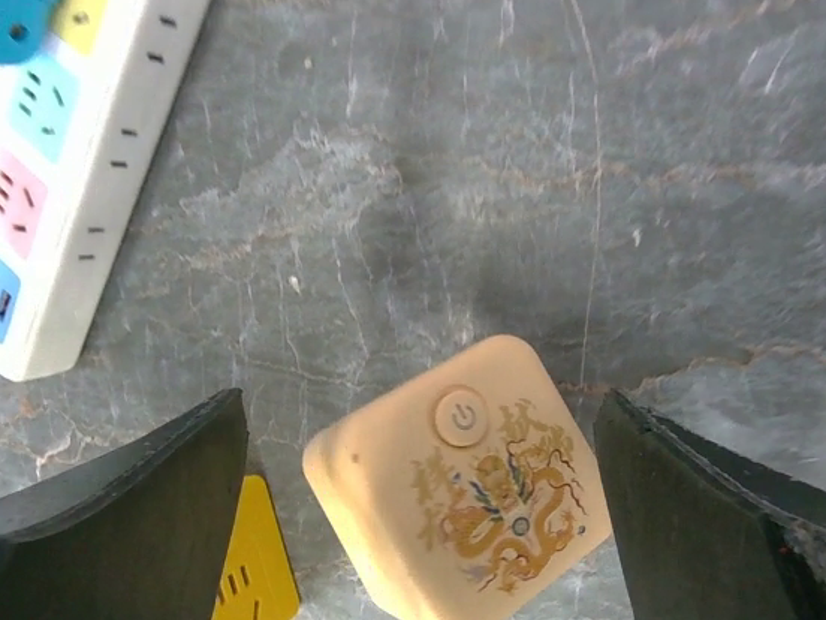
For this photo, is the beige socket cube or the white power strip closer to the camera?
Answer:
beige socket cube
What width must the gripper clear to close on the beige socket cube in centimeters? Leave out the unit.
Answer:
6.2
